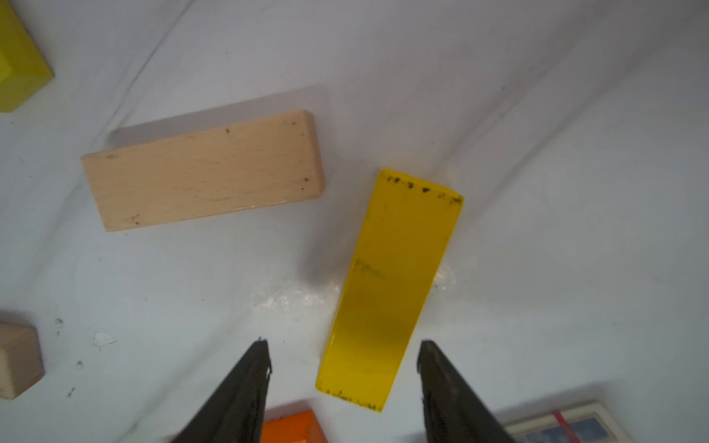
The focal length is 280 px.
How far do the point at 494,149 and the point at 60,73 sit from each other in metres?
0.172

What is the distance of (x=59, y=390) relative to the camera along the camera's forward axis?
0.142 meters

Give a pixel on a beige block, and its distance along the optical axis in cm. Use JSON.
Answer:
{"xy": [204, 172], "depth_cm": 9.8}

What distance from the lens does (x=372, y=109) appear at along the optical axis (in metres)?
0.100

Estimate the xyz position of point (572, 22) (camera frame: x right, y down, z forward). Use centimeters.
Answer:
(7.1, -6.1, 8.9)

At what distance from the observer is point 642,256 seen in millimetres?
110

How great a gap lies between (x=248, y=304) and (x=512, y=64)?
0.137 metres

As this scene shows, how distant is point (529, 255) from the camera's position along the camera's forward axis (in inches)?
4.44

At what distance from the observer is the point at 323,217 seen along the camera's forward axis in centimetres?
11.4

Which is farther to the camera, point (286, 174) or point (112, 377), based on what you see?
point (112, 377)

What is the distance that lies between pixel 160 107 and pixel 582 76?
6.10 inches

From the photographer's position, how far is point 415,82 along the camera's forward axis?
0.317ft

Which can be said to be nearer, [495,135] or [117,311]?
[495,135]

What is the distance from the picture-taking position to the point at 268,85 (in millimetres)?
100

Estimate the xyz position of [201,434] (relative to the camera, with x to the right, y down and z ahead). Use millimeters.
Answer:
(-35, 45, 64)

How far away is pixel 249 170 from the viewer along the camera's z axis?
0.317 feet

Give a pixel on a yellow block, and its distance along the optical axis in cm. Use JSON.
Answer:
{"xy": [392, 282], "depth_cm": 10.2}

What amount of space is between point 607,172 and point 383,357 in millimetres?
104
